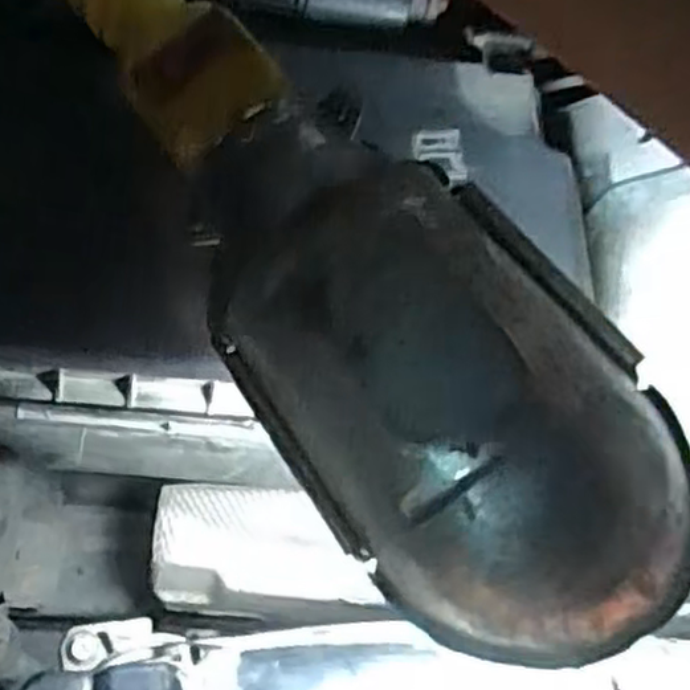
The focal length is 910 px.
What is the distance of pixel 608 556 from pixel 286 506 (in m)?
0.310

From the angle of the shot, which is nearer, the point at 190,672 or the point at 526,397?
the point at 526,397

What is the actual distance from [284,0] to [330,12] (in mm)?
19

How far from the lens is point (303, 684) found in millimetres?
324

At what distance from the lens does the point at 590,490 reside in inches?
8.51

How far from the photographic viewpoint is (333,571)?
1.693 feet

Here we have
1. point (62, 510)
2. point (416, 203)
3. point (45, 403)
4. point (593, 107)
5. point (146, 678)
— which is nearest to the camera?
point (416, 203)

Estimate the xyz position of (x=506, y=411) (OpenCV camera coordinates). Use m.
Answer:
(0.035, 0.015, 0.217)

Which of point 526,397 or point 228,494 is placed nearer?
point 526,397

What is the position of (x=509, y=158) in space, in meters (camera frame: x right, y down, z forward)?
(0.058, -0.070, 0.357)

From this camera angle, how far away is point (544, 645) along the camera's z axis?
0.229m

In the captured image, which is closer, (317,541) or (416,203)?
(416,203)

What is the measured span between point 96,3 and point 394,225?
0.145 meters

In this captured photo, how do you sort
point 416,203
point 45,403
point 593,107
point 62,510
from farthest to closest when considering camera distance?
point 62,510 > point 593,107 > point 45,403 > point 416,203

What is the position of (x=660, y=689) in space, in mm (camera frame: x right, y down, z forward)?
(103, 116, 338)

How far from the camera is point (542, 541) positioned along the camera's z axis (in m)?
0.215

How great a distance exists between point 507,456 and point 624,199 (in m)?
0.182

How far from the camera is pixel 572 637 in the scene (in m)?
0.228

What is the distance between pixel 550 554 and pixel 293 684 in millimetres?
144

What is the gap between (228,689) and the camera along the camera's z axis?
327 mm

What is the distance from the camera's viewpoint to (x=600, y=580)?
218mm

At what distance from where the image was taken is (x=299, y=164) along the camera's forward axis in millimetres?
253
